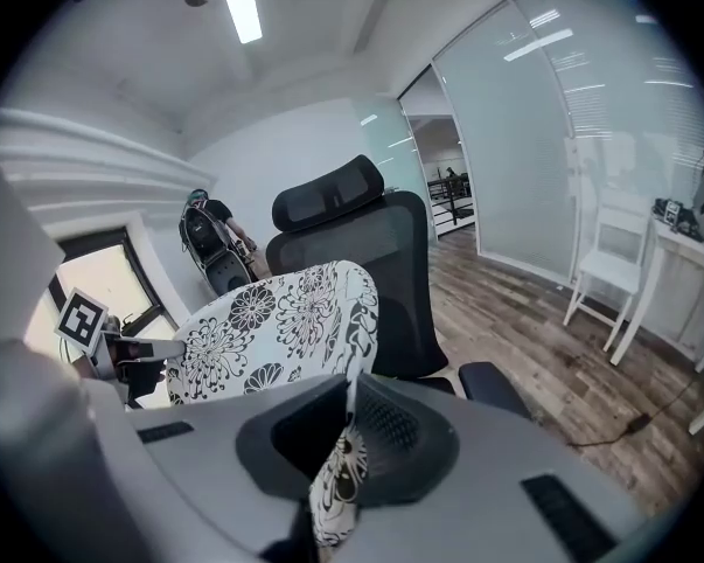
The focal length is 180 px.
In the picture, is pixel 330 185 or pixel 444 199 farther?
pixel 444 199

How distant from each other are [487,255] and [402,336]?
6.260 ft

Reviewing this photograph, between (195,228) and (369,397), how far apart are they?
164.0cm

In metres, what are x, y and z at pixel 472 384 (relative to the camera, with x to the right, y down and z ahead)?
(0.215, 0.182, 0.251)

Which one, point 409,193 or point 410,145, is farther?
point 410,145

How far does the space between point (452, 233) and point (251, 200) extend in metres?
3.090

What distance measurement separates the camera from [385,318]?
0.488 meters

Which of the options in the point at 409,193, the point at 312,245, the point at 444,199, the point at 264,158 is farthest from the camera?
the point at 444,199

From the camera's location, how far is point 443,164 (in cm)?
246.5

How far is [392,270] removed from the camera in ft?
1.545

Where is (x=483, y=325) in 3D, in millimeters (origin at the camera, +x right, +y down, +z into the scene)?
(911, 296, 1033)

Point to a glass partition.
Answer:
(523, 141)

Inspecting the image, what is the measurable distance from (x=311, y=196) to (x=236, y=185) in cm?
209.0

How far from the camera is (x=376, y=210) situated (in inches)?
18.52

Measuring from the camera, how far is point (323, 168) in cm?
200.8

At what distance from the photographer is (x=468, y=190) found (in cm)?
290.3

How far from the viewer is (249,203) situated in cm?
194.1

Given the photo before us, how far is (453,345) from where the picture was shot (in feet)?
3.319
